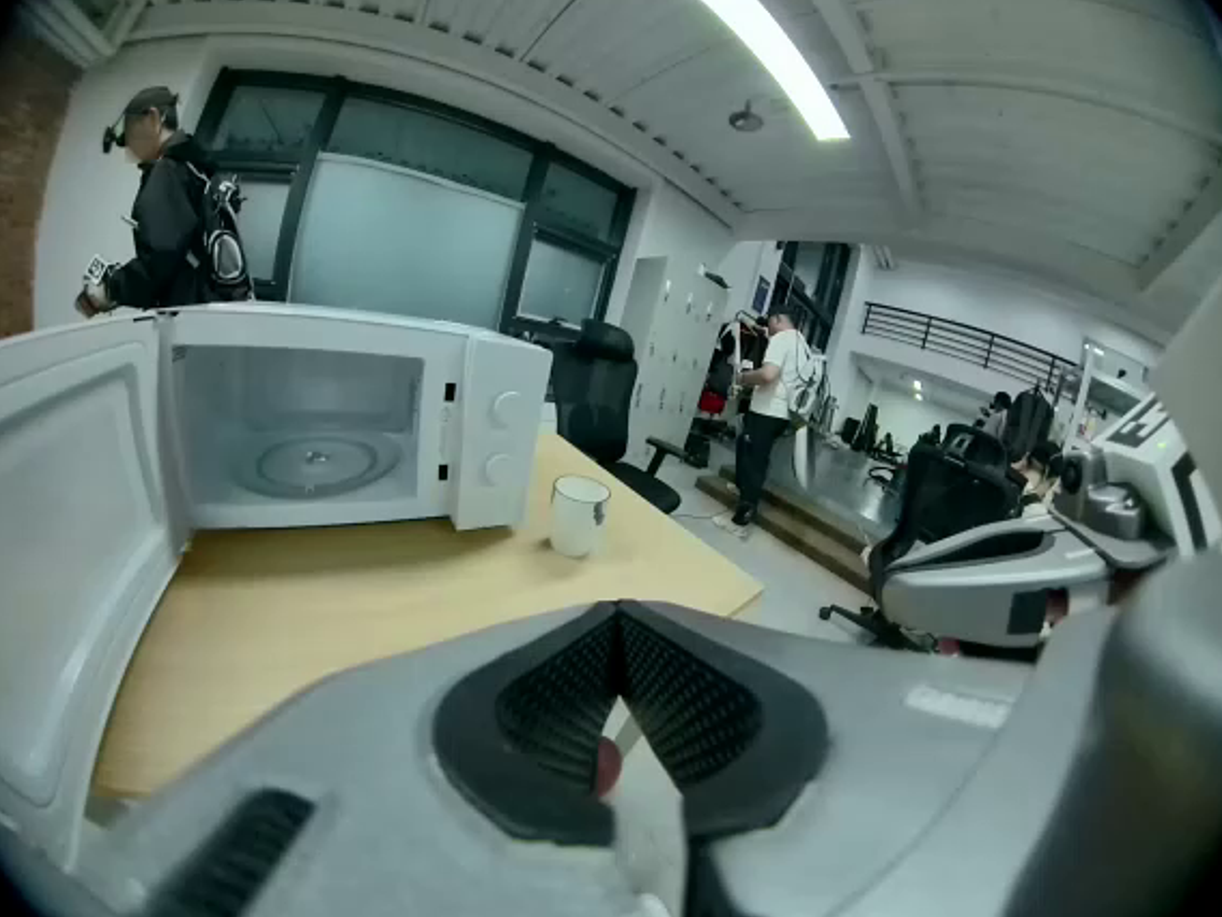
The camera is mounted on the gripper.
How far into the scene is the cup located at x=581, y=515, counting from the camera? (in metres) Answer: About 0.392 m.
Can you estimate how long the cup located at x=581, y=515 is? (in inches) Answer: 4.3 in end to end.
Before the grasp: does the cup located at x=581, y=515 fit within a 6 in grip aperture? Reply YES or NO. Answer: YES
